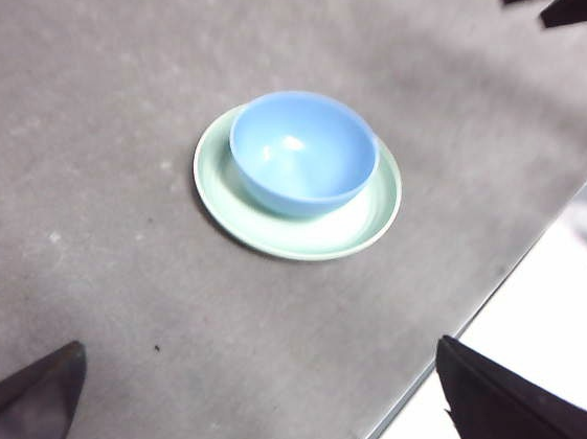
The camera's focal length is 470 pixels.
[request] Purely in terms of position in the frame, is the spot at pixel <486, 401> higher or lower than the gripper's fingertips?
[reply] lower
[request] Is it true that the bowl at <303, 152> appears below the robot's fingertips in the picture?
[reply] no
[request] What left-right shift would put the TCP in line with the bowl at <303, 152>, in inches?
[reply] right: 1.6 inches
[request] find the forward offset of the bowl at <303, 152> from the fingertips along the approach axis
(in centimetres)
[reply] 38.3 centimetres
